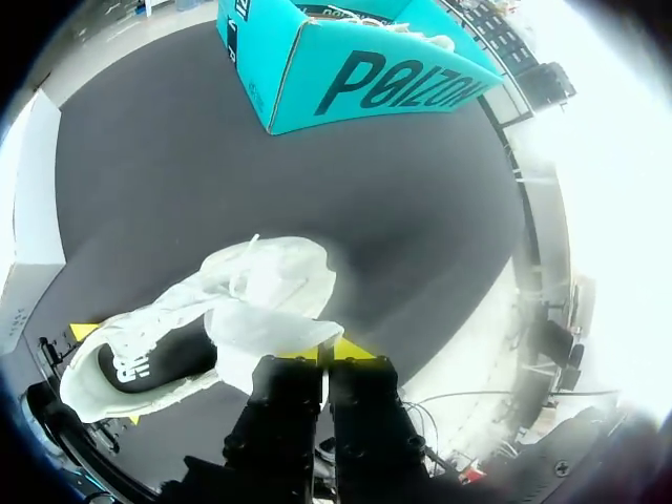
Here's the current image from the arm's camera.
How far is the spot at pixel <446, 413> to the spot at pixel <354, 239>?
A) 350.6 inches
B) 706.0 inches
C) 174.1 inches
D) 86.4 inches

D

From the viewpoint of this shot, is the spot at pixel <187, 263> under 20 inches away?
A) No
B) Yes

B

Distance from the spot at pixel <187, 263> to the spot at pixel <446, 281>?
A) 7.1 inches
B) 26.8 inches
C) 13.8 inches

C

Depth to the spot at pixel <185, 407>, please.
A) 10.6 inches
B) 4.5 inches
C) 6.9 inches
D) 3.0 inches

C

